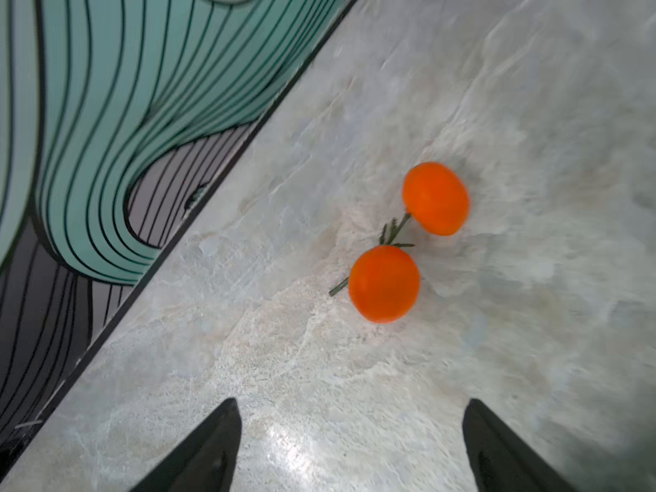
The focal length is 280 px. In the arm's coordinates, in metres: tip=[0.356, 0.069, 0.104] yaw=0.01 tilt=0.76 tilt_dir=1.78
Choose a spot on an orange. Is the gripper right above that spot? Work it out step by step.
Orange: at (436, 200)
Going straight down, the gripper lands at: (377, 372)
Gap right in the picture ≈ 0.043 m
Gap up in the picture ≈ 0.095 m
Picture right, in the arm's axes = (cos(yaw), sin(yaw)) = (cos(0.01), sin(0.01)) = (1.000, 0.010)
Picture up, in the arm's axes = (-sin(yaw), cos(yaw)) = (-0.010, 1.000)
Move = gap right × picture right + gap up × picture up = 0.043 × (1.000, 0.010) + 0.095 × (-0.010, 1.000) = (0.042, 0.095) m
Target = tip + move = (0.356, 0.069) + (0.042, 0.095) = (0.398, 0.164) m
Distance to move = √(0.042² + 0.095²) = 0.104 m
Lined up (within 0.02 m)? 0.104 ≥ 0.02, so no
